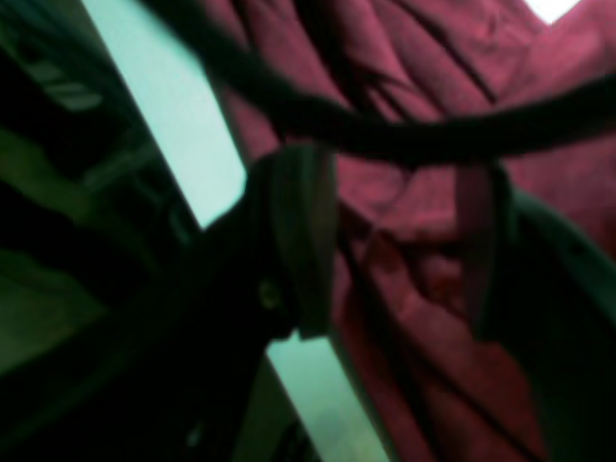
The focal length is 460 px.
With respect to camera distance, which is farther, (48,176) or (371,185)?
(48,176)

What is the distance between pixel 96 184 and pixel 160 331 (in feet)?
4.02

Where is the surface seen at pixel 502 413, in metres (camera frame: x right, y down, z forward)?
(0.074, 0.069, 0.165)

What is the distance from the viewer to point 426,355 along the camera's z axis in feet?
0.58

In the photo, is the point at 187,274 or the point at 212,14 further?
the point at 212,14

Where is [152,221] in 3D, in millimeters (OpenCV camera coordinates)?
(-347, -24, 1134)

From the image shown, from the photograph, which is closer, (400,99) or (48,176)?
(400,99)

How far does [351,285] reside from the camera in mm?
199

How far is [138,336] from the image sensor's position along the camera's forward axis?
0.07 meters

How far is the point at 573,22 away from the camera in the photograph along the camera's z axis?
20.6 cm

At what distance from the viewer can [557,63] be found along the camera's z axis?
0.20m

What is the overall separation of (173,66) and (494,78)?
17.3 cm

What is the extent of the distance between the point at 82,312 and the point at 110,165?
1.182 feet

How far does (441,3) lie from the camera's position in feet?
0.73

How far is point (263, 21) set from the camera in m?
0.25

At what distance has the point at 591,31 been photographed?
0.670ft

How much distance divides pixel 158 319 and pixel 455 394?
13.8 centimetres
